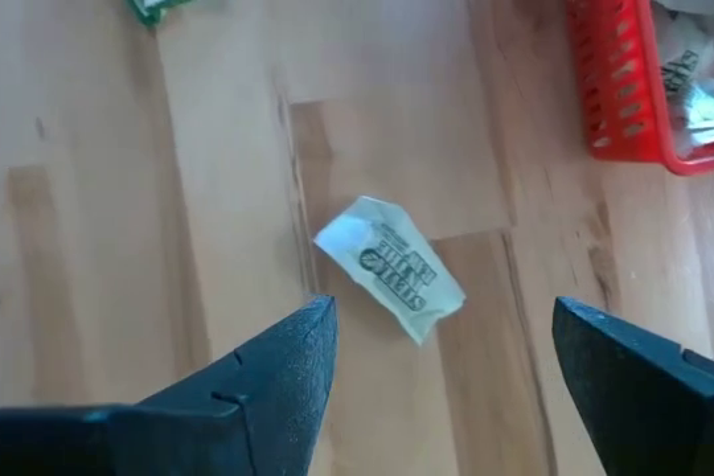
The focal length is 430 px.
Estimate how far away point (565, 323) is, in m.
0.099
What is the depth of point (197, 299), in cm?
16.2
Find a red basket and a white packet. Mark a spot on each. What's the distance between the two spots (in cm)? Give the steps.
Red basket: at (612, 37), depth ≈ 15.9 cm
White packet: at (372, 242), depth ≈ 16.7 cm
Difference in the image plane ≈ 11.8 cm
Depth difference = 16.7 − 15.9 = 0.8 cm
Straight-line distance = √(difference in the image plane² + depth difference²) = √(11.8² + 0.8²) = 11.8 cm
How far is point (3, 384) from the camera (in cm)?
15.0
